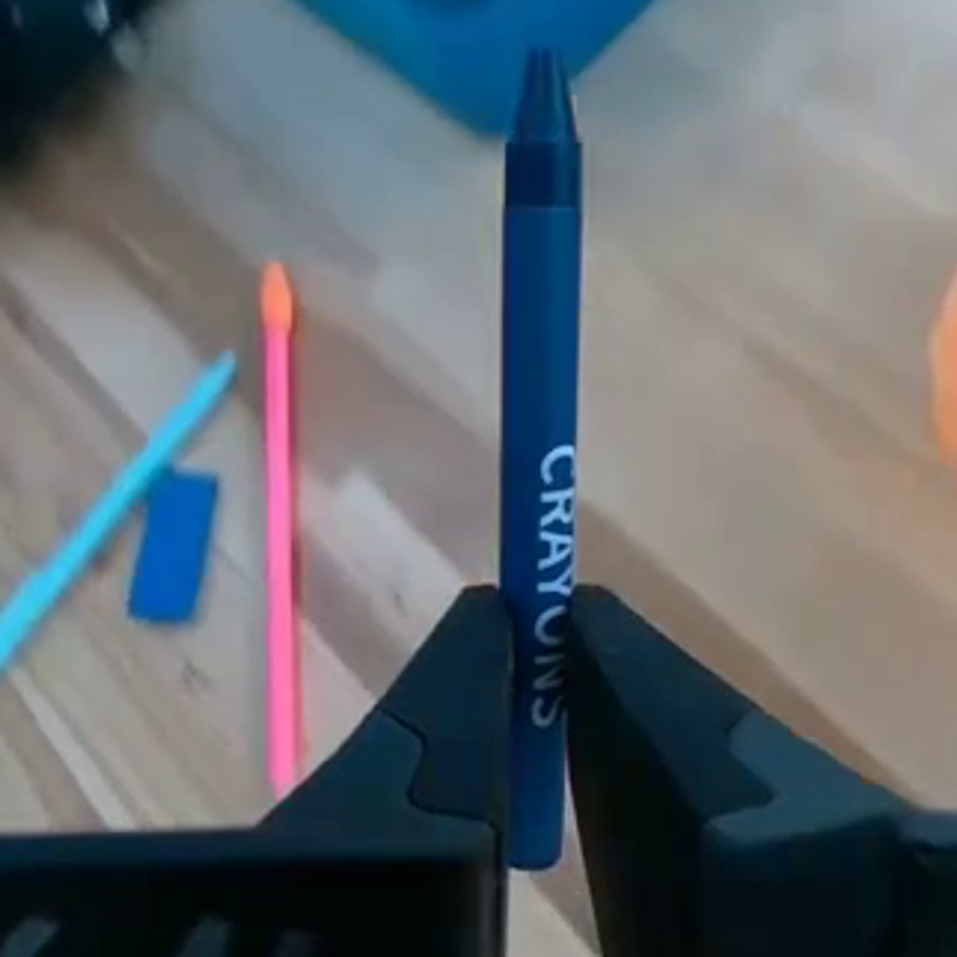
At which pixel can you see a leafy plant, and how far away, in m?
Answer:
leafy plant not found
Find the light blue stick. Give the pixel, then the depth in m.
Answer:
(93, 524), 0.33 meters
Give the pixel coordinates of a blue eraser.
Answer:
(167, 548)
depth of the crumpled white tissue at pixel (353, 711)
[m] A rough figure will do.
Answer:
no crumpled white tissue in this image
